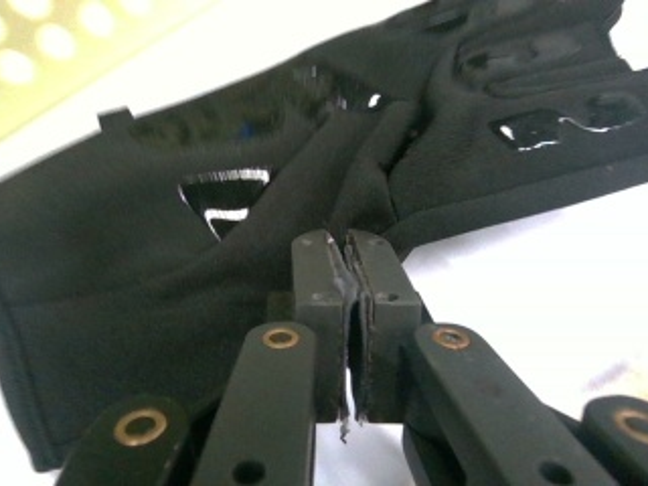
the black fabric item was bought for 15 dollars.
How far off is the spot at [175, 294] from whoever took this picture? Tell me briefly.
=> 105 millimeters or so.
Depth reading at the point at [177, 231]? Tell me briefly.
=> About 116 millimeters from the camera.
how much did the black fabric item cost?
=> it cost 15 dollars.
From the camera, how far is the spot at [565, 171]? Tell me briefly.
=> 124 millimeters from the camera.
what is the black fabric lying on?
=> it's lying on a white surface.
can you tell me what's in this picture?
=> a gripper's dark jaws are in front of a crumpled piece of black fabric with shiny patches, lying on a white surface, with something yellow in the corner.
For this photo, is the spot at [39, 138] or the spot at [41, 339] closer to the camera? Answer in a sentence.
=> The spot at [41, 339] sits closer.
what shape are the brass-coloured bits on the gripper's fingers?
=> round, like rings
